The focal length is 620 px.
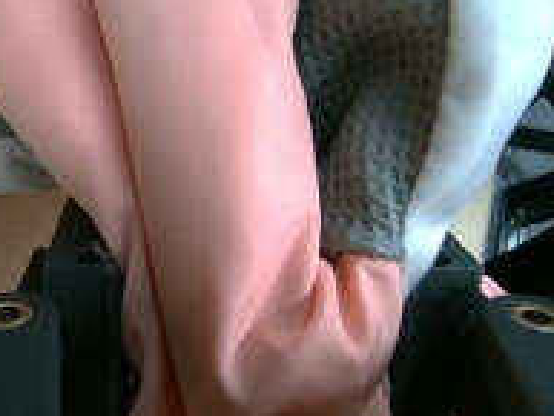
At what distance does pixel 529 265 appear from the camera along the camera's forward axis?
49.3 centimetres

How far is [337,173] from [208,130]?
0.018 m

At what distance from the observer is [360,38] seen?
73 mm

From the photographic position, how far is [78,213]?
0.082 m

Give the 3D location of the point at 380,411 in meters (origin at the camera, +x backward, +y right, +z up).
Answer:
(-0.080, 0.012, -0.025)

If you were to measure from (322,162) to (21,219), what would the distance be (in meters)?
0.111

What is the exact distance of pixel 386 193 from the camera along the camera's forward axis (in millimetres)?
75

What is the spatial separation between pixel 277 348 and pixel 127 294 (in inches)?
0.76

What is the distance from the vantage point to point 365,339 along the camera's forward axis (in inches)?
2.90

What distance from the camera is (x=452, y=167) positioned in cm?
7.4

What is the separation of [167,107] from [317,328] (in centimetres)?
3.0

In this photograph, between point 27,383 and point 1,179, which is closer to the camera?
point 27,383

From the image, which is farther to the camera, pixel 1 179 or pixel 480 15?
pixel 1 179

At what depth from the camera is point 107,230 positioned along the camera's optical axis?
7.4 cm

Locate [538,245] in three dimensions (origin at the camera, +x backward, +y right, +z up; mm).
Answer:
(-486, 185, -26)

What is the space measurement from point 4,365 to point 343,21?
2.08 inches

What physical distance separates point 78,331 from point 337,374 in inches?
1.21

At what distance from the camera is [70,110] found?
7.1 cm

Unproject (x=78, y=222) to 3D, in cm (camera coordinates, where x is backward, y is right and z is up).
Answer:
(-8.0, -2.7, -0.2)

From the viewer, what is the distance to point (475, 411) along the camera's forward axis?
0.080 meters
